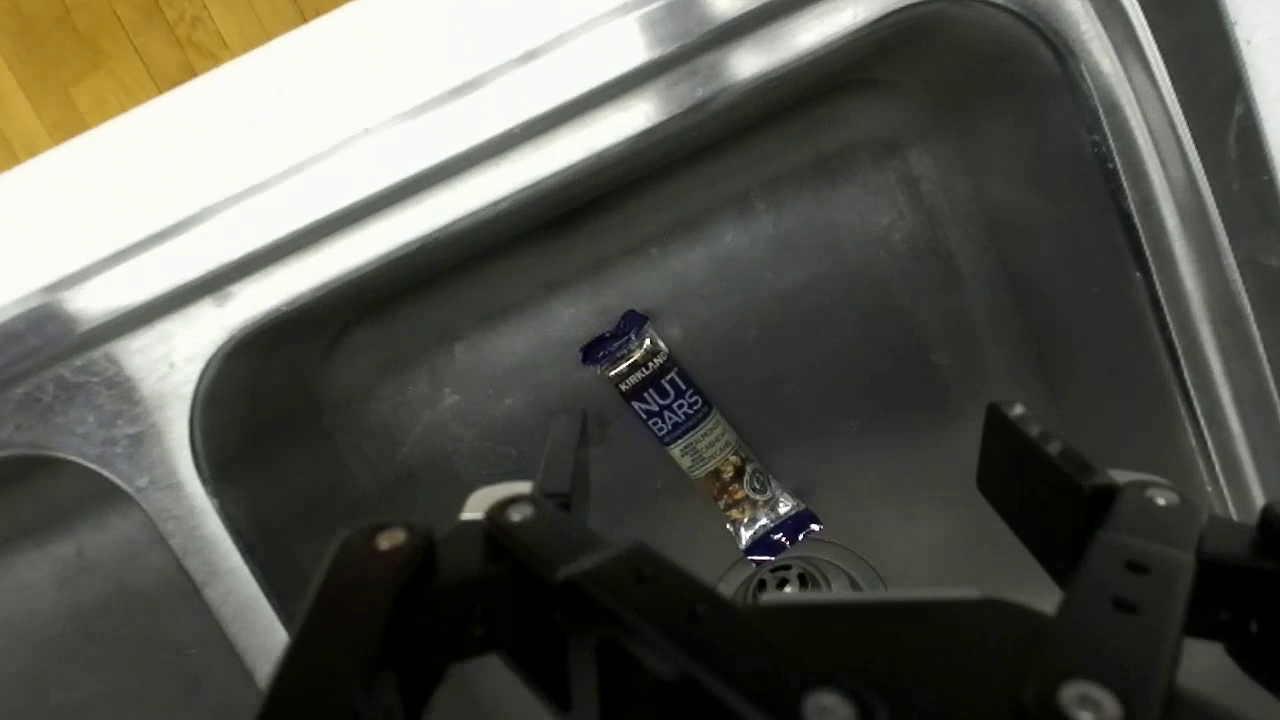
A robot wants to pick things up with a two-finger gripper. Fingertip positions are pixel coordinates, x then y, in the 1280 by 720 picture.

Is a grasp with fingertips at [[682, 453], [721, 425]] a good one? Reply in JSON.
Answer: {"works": false, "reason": "too_narrow"}

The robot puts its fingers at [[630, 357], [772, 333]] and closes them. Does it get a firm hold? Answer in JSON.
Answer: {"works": false, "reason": "finger_hits_object"}

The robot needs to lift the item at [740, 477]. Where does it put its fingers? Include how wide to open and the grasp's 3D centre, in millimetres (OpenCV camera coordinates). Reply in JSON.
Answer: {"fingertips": [[662, 471], [741, 407]], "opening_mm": 57, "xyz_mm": [30, 49, 404]}

